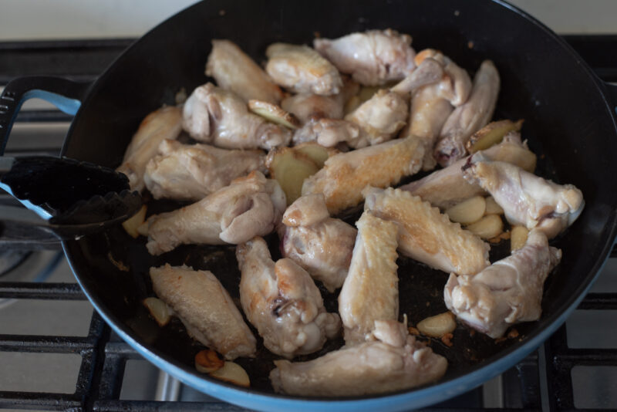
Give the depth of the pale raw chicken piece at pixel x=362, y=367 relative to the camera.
roughly 47 cm
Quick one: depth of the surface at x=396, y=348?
roughly 48 cm
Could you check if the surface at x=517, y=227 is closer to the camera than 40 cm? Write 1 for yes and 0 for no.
0
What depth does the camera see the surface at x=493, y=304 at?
roughly 49 cm
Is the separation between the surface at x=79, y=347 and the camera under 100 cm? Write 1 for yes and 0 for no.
1
